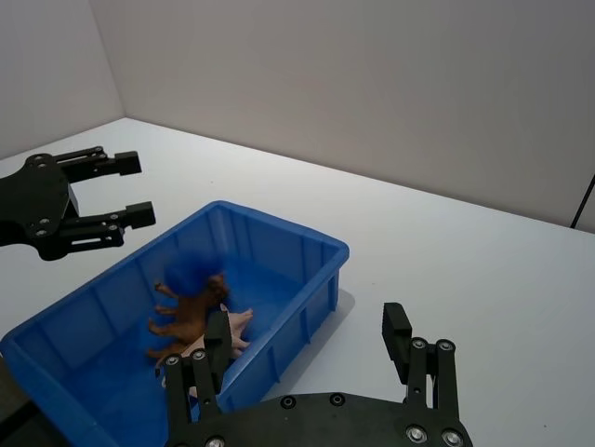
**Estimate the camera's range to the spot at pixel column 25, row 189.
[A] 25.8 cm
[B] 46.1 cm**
A

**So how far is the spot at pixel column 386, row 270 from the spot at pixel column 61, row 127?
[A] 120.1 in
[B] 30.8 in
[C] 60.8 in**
B

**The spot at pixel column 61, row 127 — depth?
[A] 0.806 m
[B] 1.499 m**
A

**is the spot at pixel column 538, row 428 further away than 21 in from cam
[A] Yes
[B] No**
B

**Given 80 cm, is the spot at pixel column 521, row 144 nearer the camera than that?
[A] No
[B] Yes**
B

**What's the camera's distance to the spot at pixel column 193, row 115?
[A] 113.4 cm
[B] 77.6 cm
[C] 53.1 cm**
B

